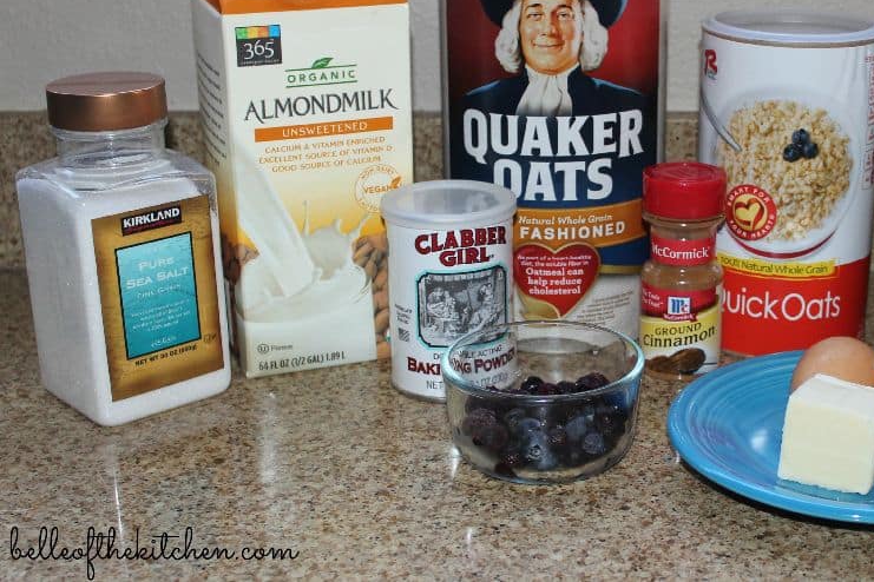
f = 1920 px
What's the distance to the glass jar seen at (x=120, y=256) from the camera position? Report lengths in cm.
94.8cm
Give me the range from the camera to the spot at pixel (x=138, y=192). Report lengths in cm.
95.0cm
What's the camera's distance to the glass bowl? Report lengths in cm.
90.7cm
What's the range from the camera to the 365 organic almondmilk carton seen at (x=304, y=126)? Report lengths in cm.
98.8cm
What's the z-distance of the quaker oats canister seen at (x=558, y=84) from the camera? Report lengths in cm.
100.3cm
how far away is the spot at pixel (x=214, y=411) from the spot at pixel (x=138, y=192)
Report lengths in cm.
12.3cm
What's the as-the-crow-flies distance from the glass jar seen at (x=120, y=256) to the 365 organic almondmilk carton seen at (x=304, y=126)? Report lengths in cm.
11.4cm
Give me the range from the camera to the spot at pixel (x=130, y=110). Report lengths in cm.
93.2cm
